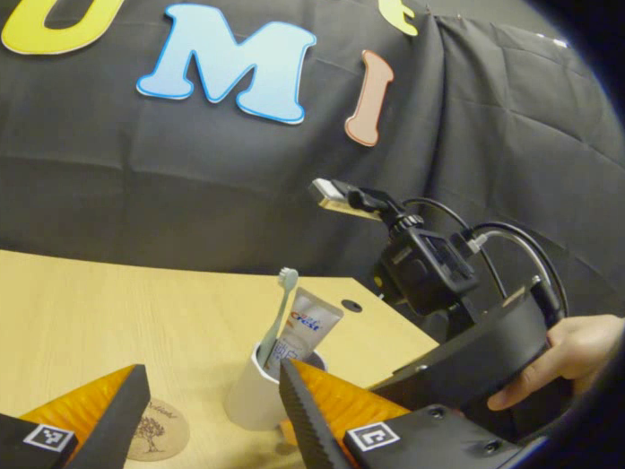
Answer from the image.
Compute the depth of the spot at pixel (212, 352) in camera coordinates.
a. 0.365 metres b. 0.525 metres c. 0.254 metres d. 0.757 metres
a.
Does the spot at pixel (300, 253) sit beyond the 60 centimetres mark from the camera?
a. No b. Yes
b.
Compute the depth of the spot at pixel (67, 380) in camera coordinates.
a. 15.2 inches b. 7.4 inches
b.
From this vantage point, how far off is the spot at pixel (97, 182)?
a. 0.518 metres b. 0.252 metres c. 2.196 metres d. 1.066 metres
a.
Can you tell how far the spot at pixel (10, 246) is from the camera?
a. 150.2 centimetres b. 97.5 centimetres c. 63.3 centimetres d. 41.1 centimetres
d.
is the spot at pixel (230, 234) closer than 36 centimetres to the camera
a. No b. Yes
a.
